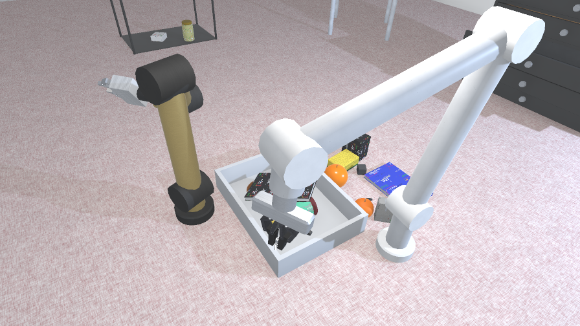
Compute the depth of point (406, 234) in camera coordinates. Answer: 35.4 inches
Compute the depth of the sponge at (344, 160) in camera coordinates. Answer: 48.4 inches
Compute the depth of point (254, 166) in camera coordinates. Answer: 46.3 inches
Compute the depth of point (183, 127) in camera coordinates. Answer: 33.1 inches
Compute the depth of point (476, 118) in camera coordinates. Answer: 28.1 inches
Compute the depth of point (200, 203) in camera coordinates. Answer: 39.8 inches
